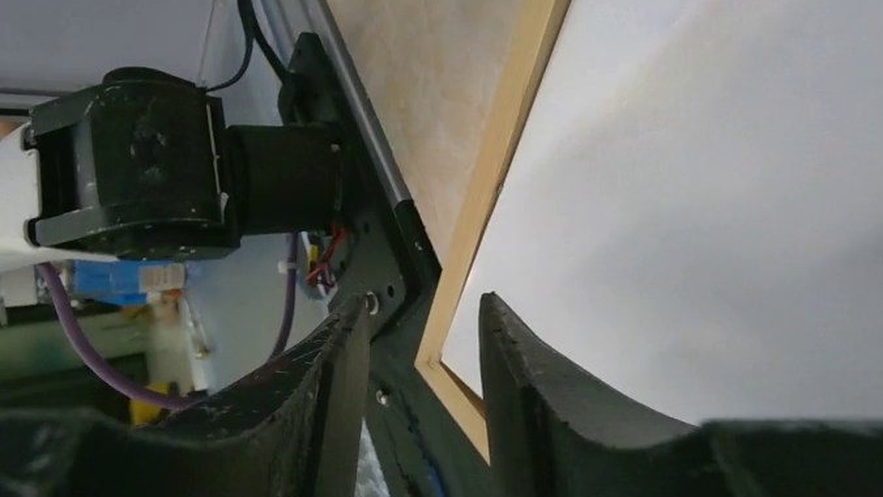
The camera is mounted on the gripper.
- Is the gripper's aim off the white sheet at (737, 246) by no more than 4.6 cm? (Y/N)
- N
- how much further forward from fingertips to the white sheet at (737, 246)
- ~15 mm
